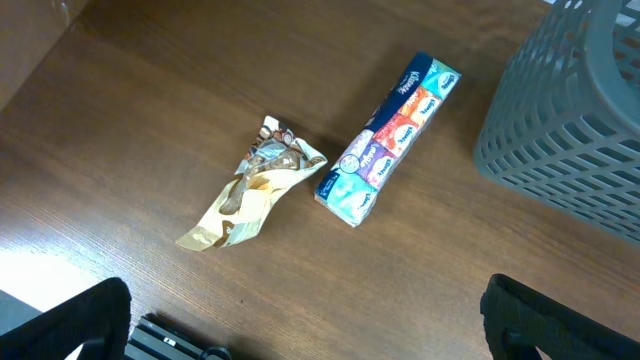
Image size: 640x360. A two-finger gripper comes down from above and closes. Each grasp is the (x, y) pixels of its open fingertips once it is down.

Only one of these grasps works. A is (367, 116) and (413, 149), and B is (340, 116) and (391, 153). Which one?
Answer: A

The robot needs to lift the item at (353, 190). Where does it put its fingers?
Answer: [[360, 120], [412, 156]]

